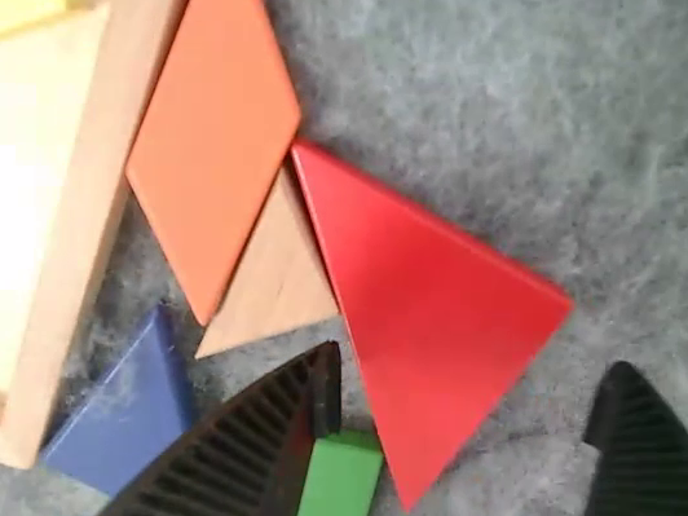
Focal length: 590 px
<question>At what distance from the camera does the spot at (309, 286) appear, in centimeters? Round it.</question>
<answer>It's roughly 12 centimeters from the lens.</answer>
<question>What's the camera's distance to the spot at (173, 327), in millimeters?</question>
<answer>Estimated at 136 millimeters.</answer>
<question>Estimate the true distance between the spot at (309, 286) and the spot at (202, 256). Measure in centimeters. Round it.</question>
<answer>About 2 centimeters apart.</answer>
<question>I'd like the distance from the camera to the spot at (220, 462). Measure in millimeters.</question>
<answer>Around 91 millimeters.</answer>
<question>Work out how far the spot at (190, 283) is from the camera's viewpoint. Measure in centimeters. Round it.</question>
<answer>12 centimeters or so.</answer>
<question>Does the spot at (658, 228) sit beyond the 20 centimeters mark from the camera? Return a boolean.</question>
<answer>false</answer>
